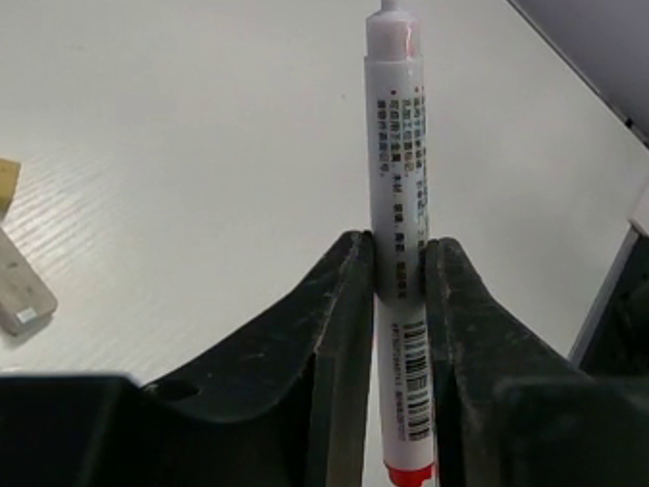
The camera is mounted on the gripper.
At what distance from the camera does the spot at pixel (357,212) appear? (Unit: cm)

approx. 48.3 cm

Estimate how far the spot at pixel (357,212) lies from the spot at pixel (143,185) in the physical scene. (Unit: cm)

approx. 13.5 cm

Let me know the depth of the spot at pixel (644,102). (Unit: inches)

approx. 30.0 in

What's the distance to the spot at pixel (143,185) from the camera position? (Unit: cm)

approx. 41.6 cm

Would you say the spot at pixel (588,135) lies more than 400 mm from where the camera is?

yes

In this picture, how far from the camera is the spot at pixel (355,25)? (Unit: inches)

approx. 22.7 in

